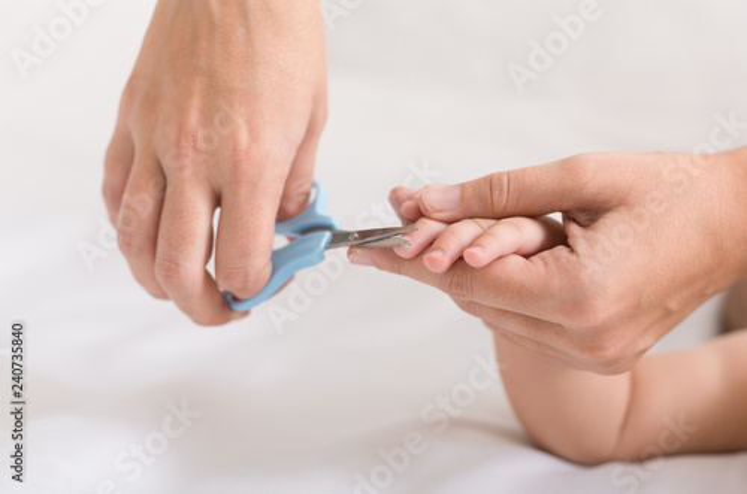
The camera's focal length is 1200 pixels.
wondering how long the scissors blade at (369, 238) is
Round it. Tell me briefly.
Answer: It comes to about 3cm.
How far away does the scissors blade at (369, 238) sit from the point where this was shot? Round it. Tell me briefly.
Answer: Close to 39cm.
